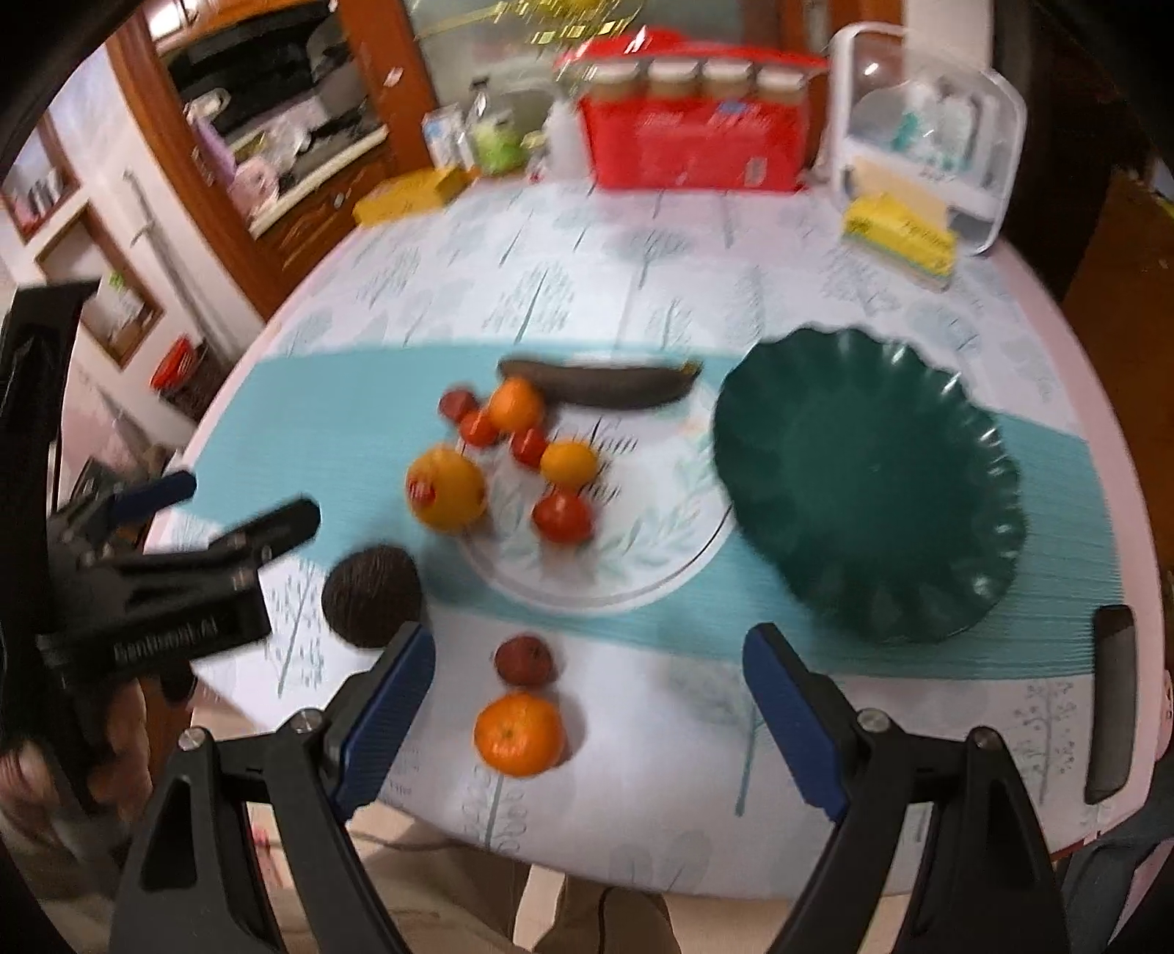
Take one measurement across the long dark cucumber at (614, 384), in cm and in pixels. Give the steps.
Real size ≈ 11.5 cm
Edge pixels: (530, 382), (692, 386)
Size in pixels = √((692 - 530)² + (386 - 382)²) = 162 px
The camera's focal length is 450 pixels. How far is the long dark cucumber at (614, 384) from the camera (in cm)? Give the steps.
Distance = focal length · real size / size in pixels = 450 · 11.5 / 162 = 31.9 cm
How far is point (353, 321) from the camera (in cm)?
44.6
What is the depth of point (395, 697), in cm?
9.1
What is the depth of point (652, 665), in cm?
23.2
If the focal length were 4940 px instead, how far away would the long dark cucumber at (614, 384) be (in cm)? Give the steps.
Distance = focal length · real size / size in pixels = 4940 · 11.5 / 162 = 350.7 cm
